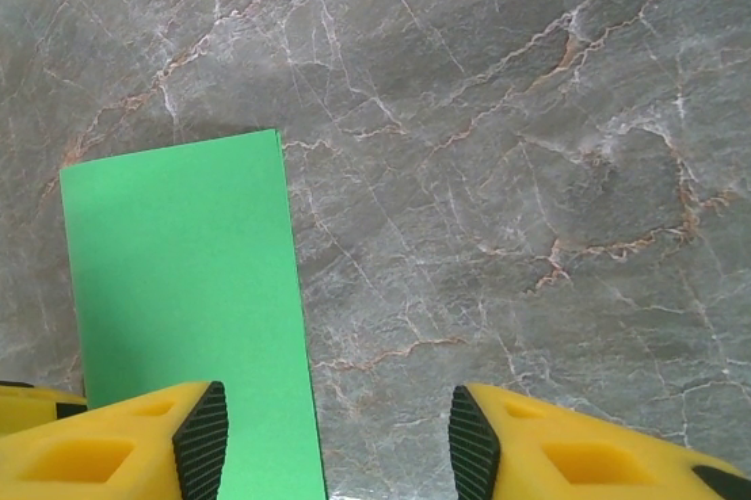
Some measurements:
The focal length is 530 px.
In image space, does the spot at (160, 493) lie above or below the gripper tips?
below
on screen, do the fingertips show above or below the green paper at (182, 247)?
below
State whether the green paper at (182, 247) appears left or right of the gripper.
left
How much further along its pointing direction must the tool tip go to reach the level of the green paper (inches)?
3.5 in
